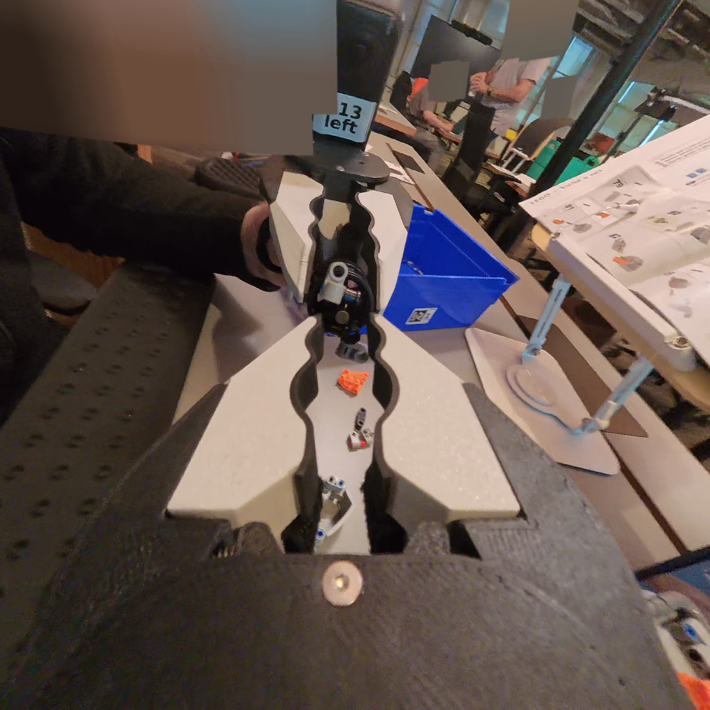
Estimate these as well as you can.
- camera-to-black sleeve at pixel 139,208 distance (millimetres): 325
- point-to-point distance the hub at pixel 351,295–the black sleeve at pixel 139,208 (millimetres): 301
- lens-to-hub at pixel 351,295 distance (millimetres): 144
